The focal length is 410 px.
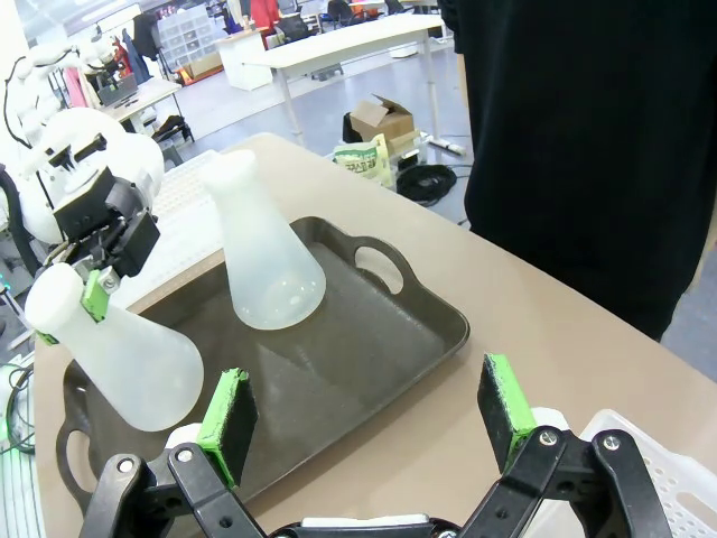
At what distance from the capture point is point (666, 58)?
0.240 m

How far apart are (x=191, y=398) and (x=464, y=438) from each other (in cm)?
24.2

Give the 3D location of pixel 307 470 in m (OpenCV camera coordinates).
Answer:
(-0.042, 0.153, 0.298)

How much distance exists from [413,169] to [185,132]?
8.888ft

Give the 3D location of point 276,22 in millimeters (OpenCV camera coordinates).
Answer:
(-1241, -3796, 5105)

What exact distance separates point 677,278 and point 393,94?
3.698m

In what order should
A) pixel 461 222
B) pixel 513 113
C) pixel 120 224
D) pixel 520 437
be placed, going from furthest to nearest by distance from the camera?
pixel 461 222 > pixel 513 113 > pixel 120 224 > pixel 520 437

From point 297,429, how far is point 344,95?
4.055 metres

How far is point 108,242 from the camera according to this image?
0.294 metres

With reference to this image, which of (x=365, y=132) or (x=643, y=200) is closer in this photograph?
(x=643, y=200)

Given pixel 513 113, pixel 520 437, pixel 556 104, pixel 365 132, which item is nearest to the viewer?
pixel 520 437

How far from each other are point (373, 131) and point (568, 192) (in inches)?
74.50

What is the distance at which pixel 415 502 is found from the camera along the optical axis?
264 mm

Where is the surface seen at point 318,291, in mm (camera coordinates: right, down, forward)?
(-43, 14, 420)

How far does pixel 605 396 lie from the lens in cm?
28.6

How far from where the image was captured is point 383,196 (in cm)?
56.8

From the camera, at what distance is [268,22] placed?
16.507 ft

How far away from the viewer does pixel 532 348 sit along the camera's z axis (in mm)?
339

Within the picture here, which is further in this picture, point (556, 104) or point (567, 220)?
point (567, 220)

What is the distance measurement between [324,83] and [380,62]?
0.927m

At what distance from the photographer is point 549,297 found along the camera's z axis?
0.375 meters

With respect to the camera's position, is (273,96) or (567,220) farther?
(273,96)

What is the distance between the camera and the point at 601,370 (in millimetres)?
304
